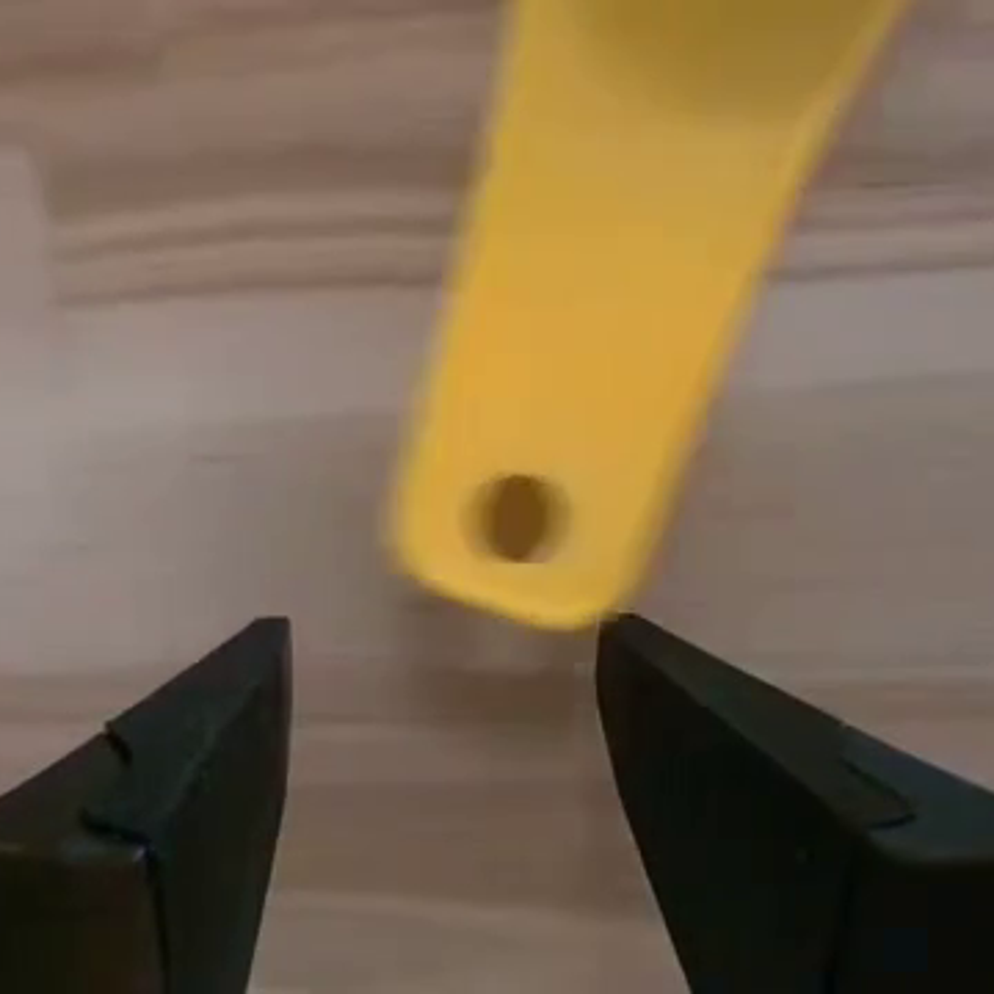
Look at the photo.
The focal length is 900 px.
### Please check if the fingers are aligned to the small yellow plastic measuring cup seen at (669, 98) within 0.029 meters.
Nope.

### 0.037 meters forward along the gripper axis — would that still leave it short of the small yellow plastic measuring cup seen at (669, 98)?
Nope.

